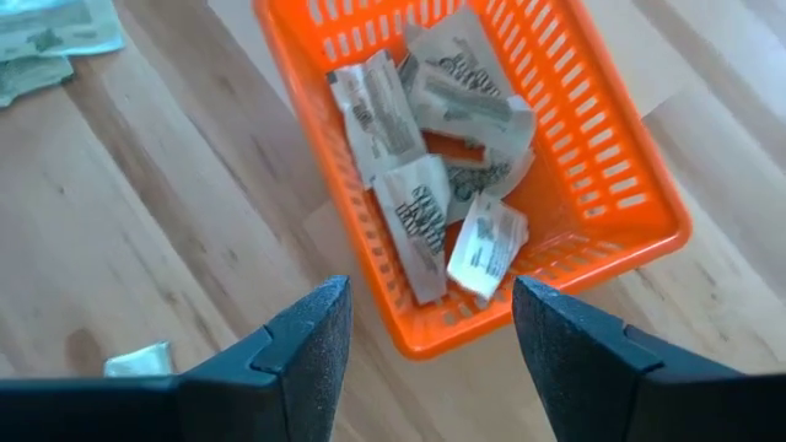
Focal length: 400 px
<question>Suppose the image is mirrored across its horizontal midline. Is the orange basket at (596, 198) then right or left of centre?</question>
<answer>right</answer>
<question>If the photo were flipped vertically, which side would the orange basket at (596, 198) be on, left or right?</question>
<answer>right</answer>
